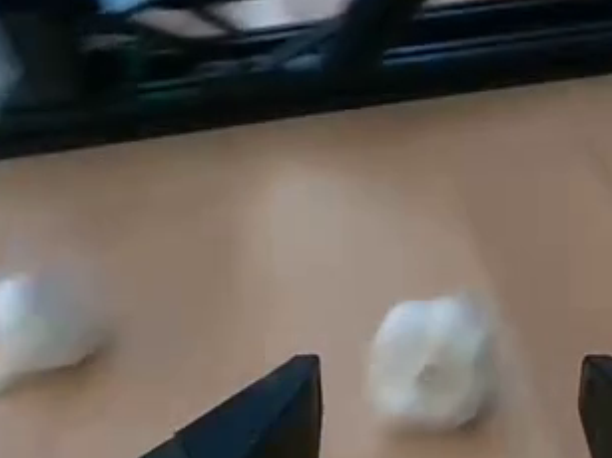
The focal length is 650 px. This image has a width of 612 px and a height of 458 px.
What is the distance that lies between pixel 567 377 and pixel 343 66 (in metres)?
0.20

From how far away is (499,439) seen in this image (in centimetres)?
16.6

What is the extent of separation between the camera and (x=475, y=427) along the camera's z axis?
171 mm

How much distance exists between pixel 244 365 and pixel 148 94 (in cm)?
17.1

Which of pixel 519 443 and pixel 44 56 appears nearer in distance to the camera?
pixel 519 443

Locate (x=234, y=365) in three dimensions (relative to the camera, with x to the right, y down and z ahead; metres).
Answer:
(-0.022, 0.043, 0.205)

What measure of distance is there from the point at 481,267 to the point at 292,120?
5.43 inches

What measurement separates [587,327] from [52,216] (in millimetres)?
220

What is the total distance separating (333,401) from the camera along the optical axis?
0.19m

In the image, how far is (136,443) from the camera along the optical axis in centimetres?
19.0

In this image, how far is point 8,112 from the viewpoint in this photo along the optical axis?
1.088 ft

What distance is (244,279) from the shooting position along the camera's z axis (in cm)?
23.6

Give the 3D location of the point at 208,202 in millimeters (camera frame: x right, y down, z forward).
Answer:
(-39, -10, 278)

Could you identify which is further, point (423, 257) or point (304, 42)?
point (304, 42)

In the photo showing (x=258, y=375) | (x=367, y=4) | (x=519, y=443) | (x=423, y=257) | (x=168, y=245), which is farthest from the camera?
(x=367, y=4)

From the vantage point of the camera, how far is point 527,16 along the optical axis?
0.33m

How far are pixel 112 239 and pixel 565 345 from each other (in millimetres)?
178

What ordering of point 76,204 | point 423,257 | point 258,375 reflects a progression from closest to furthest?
point 258,375 → point 423,257 → point 76,204

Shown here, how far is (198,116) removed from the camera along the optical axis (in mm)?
329

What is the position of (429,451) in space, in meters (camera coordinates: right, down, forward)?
(0.033, 0.060, 0.168)

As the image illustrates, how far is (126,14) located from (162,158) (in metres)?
0.07

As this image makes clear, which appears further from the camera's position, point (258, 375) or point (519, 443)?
point (258, 375)

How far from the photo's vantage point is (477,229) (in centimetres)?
23.5
